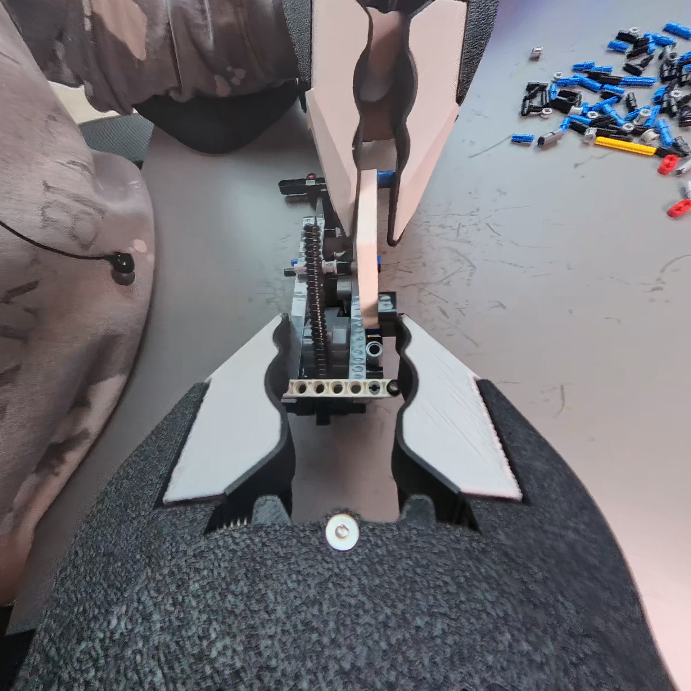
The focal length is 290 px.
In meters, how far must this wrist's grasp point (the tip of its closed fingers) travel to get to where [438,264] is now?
0.10

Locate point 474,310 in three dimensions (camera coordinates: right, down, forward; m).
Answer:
(0.087, -0.024, 0.194)

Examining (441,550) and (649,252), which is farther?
(649,252)

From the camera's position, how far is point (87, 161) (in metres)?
0.20

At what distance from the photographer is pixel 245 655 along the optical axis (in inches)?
1.53

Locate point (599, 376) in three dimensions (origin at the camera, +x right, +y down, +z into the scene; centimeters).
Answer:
(15.1, 1.9, 17.3)

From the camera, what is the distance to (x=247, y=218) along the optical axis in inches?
9.45

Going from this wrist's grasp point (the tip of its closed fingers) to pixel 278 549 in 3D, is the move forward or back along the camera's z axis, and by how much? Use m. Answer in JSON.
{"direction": "back", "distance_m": 0.103}

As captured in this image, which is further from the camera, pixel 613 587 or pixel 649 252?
pixel 649 252

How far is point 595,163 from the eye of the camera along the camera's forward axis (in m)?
0.22

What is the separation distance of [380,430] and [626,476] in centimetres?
13.2

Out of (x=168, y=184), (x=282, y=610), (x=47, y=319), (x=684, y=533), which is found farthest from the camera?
(x=168, y=184)

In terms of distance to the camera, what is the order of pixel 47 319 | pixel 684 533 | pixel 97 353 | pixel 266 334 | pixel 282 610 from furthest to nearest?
pixel 97 353 > pixel 47 319 > pixel 684 533 > pixel 266 334 > pixel 282 610

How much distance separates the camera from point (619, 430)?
16.2cm

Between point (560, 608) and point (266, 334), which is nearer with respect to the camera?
point (560, 608)

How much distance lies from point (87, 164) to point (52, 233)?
0.197 ft

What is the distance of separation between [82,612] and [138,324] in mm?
209

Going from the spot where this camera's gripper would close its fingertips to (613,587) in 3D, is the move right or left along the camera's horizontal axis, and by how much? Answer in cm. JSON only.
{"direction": "right", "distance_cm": 4.5}

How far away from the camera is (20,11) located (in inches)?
8.06

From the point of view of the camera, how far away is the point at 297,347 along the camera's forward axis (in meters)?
0.14

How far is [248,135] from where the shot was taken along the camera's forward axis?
264 mm

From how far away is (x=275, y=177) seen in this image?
9.91 inches

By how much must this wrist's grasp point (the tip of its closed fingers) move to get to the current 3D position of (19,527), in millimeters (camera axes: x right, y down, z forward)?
(-195, 123, 21)

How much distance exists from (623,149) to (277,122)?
0.942ft

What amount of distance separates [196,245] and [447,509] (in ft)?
0.83

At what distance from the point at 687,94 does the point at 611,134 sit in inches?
3.05

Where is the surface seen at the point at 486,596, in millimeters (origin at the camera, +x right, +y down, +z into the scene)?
(21, 38, 44)
